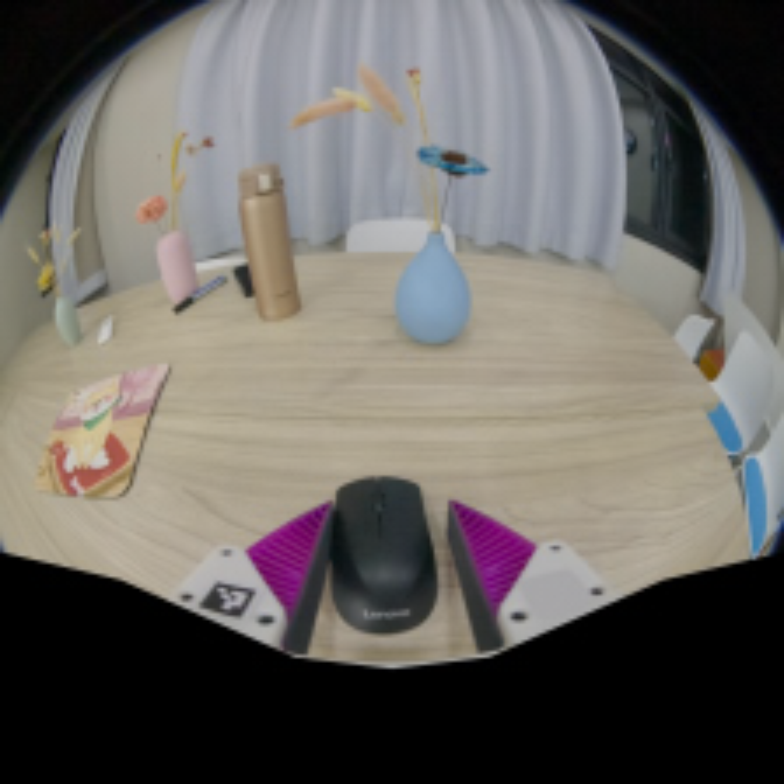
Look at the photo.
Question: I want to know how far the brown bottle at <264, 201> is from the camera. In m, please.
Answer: 0.290 metres

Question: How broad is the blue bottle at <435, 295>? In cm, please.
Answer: 7.4 centimetres

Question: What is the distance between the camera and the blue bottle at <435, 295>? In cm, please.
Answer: 29.8 centimetres

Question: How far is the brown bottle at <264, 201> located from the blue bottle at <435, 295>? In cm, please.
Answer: 23.6 centimetres

